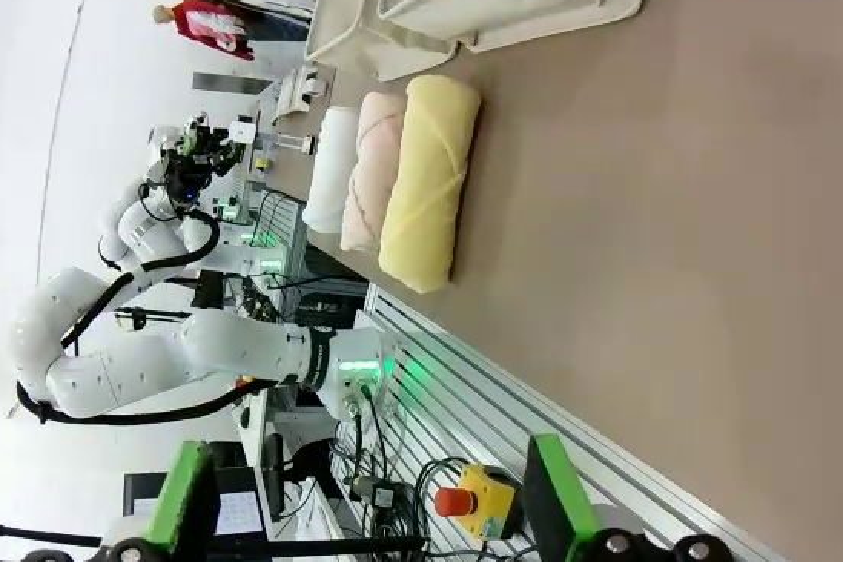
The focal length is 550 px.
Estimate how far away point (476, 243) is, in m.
0.555
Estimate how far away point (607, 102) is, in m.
0.389
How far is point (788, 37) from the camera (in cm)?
23.3
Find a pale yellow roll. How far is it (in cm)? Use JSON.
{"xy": [442, 105], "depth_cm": 53.9}
